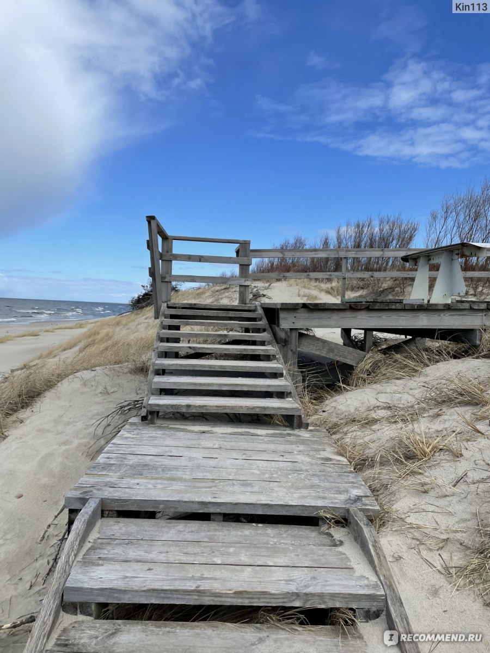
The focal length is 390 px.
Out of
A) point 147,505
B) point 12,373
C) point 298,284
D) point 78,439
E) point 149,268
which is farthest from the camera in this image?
point 298,284

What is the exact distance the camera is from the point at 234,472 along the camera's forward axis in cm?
267

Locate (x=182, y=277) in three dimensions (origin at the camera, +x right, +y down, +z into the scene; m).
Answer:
(-1.07, -0.84, 6.74)

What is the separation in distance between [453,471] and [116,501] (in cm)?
227

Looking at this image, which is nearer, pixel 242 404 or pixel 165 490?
pixel 165 490

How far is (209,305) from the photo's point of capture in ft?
21.0

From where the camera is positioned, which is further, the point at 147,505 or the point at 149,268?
the point at 149,268

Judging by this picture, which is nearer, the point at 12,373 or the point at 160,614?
the point at 160,614

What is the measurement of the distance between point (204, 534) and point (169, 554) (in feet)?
0.83

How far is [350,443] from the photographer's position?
136 inches

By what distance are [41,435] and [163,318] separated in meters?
2.18

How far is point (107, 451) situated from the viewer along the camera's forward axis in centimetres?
290

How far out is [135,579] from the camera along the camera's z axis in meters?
1.75

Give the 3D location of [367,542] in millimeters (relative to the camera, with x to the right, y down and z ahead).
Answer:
(621, 1095, 1987)

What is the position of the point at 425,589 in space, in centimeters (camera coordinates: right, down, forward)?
(91, 132, 197)

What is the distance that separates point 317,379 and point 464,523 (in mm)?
4168

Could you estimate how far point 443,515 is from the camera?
2.40 metres

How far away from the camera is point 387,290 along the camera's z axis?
1378 centimetres

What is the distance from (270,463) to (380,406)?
6.23 ft

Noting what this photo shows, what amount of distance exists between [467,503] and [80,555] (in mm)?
2263

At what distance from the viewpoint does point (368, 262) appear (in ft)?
52.3

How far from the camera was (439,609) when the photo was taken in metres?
1.86

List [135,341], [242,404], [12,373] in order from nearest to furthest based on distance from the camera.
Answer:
[242,404], [12,373], [135,341]
